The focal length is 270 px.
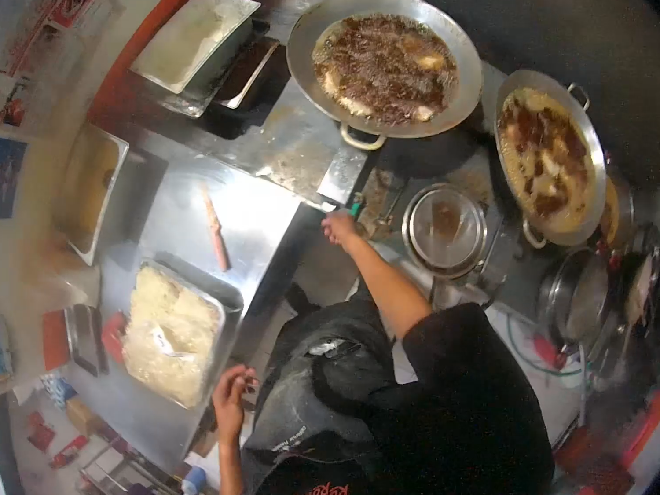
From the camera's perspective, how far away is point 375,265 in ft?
1.685

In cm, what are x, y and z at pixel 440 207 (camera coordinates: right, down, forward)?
(31.9, -11.4, 73.2)

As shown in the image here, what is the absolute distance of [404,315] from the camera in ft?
1.398

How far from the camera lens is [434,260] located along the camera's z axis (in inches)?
27.78

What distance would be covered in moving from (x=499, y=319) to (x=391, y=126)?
1.390 meters

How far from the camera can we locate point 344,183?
71.1cm

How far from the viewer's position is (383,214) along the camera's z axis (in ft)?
2.513

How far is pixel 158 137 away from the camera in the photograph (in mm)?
622

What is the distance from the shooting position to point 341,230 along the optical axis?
606 mm

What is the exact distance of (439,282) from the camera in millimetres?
714

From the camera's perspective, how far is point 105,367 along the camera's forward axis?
2.138 feet

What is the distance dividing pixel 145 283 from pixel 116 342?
0.345m

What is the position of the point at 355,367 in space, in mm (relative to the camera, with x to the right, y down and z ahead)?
(49, 224, 470)

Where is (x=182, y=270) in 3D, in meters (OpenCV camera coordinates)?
(-0.373, 0.060, 0.614)

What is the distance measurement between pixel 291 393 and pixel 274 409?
0.160 ft
